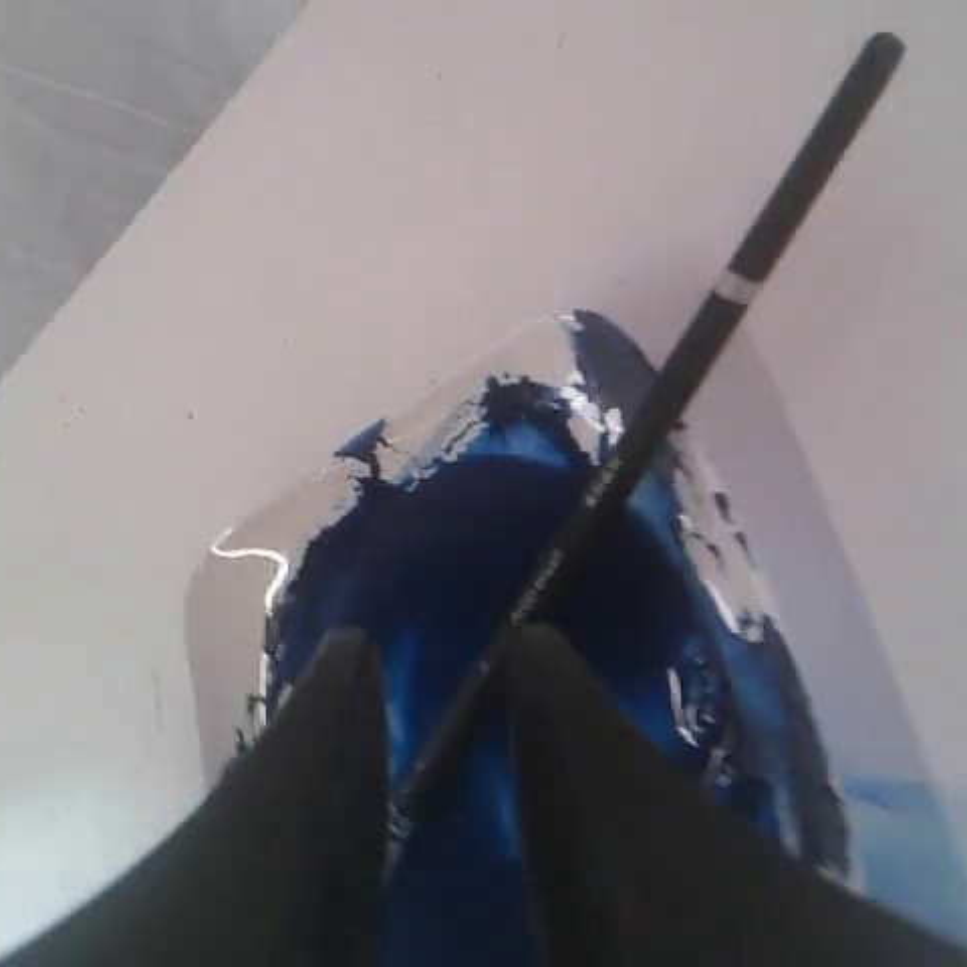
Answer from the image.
> How far ahead of the fingertips is the paint plate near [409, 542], measured along the gripper's pointing direction? Report lengths in mm. No need to be exact.
205 millimetres
> Is the arm lined up on the paint plate, give or take 50 millimetres? Write 1 for yes and 0 for no.
0
